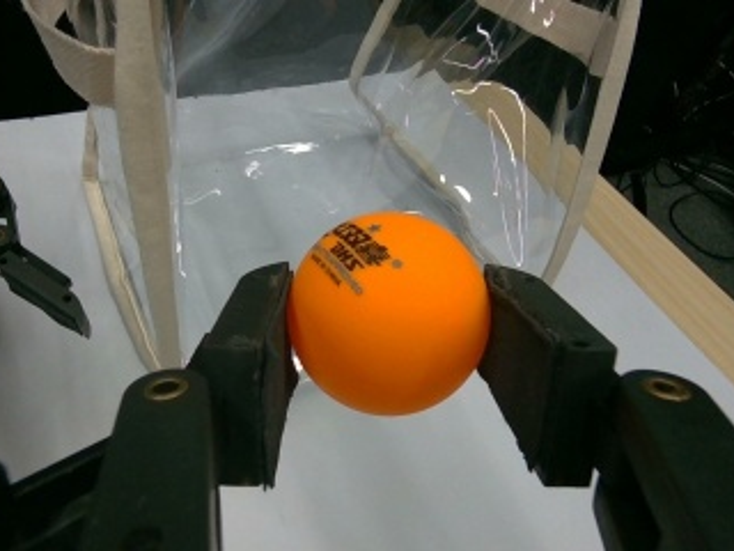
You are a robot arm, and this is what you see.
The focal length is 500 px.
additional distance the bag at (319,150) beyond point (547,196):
9cm
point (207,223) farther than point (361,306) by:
27cm
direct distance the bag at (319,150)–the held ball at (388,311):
36cm
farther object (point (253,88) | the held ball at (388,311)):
point (253,88)
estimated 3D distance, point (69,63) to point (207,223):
19cm
